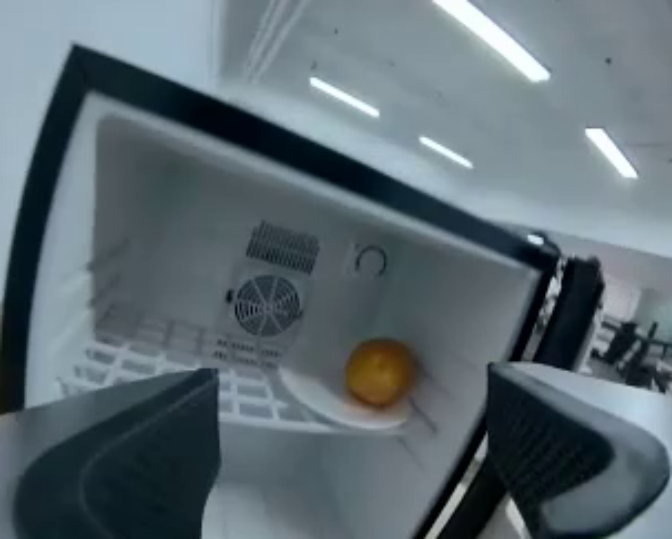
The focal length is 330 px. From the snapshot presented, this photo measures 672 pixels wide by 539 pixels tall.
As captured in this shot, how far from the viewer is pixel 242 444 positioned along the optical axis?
0.458 m

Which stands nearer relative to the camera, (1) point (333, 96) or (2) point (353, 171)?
(2) point (353, 171)

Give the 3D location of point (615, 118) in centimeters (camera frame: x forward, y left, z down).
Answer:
(295.8, -333.1, -165.6)

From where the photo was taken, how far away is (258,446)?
1.532 feet

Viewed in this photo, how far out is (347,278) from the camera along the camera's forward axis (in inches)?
17.58

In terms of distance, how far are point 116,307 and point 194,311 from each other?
0.289 feet

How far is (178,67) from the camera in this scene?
1511 millimetres

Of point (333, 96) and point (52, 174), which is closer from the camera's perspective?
point (52, 174)

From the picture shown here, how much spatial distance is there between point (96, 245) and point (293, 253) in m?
0.233

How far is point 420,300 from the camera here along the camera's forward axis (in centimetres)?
41.1

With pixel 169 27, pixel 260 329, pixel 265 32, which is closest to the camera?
pixel 260 329

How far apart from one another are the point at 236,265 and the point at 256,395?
15.7cm

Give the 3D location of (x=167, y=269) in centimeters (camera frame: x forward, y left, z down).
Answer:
(36.6, 19.3, 0.4)

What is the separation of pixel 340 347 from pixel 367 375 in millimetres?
127

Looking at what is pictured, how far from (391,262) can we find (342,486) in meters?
0.321

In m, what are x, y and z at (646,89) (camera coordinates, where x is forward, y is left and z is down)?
(2.342, -3.248, -1.720)

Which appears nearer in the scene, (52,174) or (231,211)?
(52,174)

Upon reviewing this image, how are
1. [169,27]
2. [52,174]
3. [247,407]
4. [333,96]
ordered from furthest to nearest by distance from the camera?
[333,96]
[169,27]
[247,407]
[52,174]

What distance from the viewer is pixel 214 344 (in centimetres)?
36.7

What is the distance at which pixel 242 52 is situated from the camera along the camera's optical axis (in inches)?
135.58

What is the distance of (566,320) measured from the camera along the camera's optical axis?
0.263 meters

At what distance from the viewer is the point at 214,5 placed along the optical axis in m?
1.559

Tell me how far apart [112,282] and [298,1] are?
2905 mm
